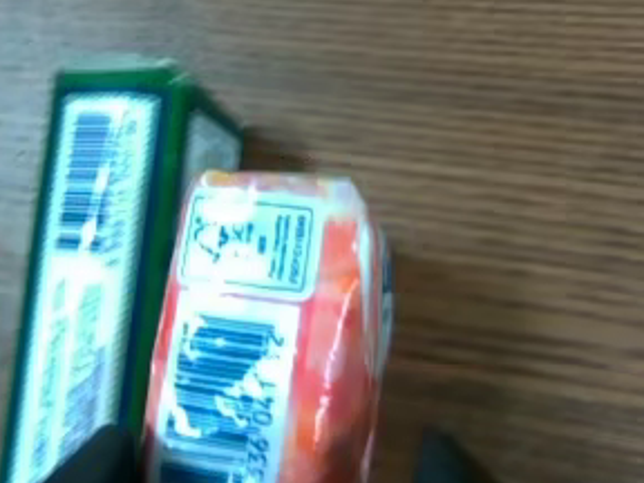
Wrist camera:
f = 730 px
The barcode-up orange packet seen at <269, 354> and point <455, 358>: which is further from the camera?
point <455, 358>
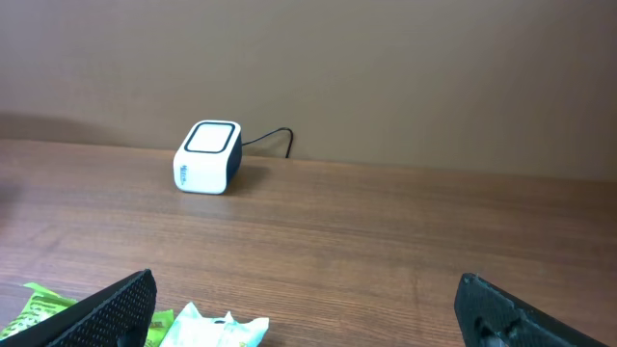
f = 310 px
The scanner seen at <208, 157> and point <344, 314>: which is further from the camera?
the scanner seen at <208, 157>
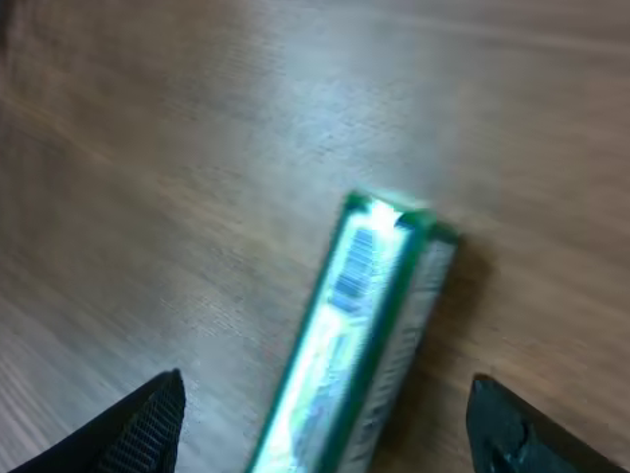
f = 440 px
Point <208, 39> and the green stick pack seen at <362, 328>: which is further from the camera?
point <208, 39>
